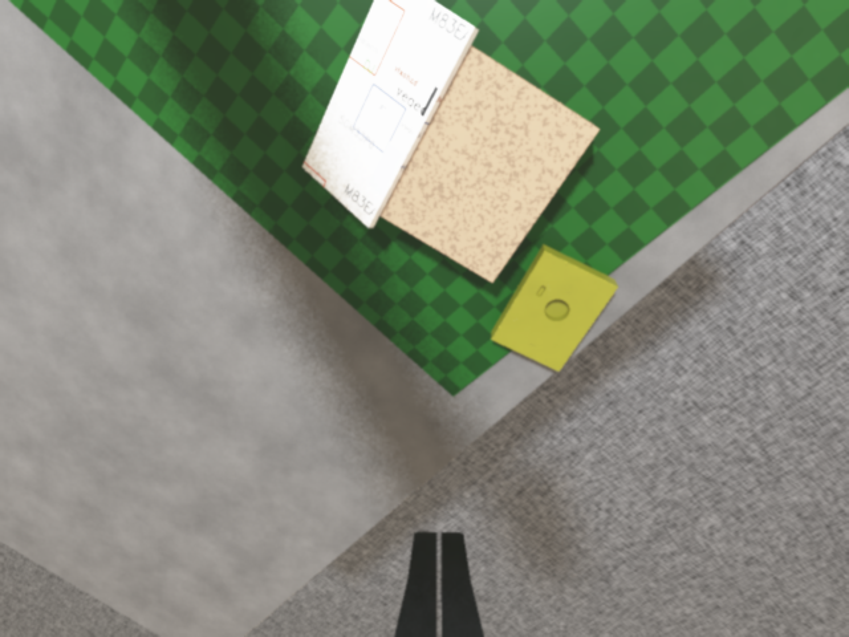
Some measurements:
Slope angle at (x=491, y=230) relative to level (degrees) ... 0°
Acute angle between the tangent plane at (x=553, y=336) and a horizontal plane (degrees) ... 0°
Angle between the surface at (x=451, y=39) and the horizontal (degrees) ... 29°
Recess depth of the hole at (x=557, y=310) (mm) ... 8 millimetres
